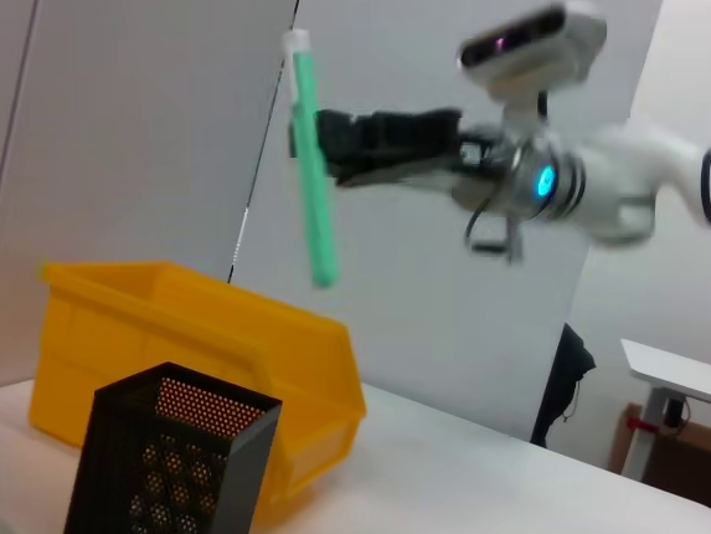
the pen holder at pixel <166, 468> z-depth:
0.35 m
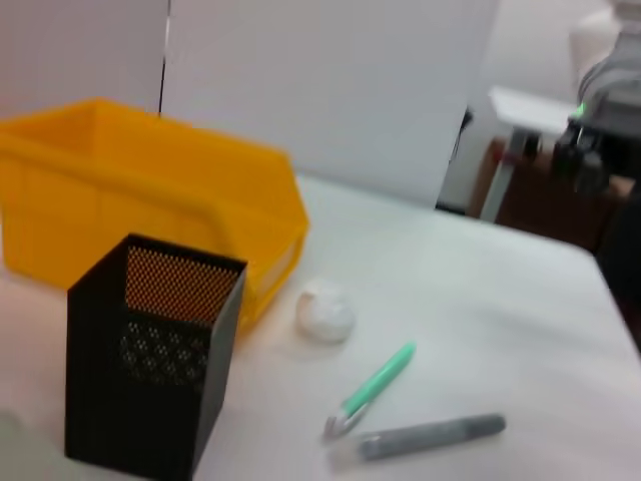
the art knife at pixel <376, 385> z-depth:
0.45 m
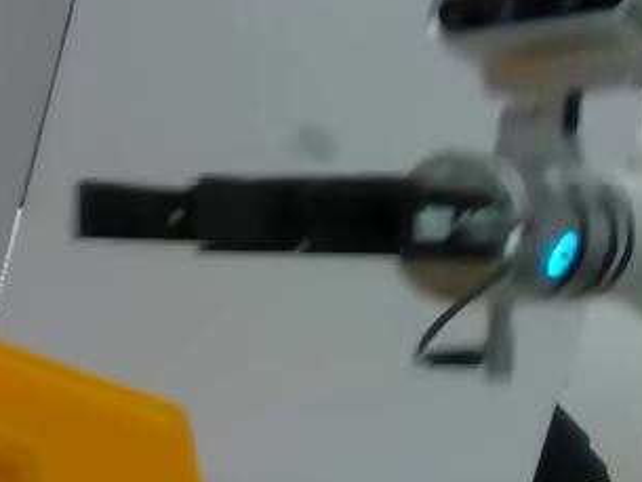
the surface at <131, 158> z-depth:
0.92 m
